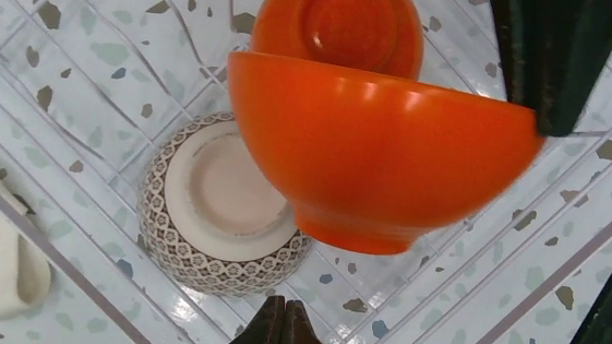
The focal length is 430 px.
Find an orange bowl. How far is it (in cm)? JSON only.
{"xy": [381, 159], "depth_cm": 10.7}
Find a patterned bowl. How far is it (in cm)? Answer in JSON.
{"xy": [218, 228], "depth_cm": 20.7}
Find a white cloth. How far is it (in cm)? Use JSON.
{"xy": [0, 271], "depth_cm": 28.5}
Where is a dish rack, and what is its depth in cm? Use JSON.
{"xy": [82, 67], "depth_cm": 29.8}
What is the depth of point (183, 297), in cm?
31.8
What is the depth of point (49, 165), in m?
0.306
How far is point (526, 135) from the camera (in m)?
0.109
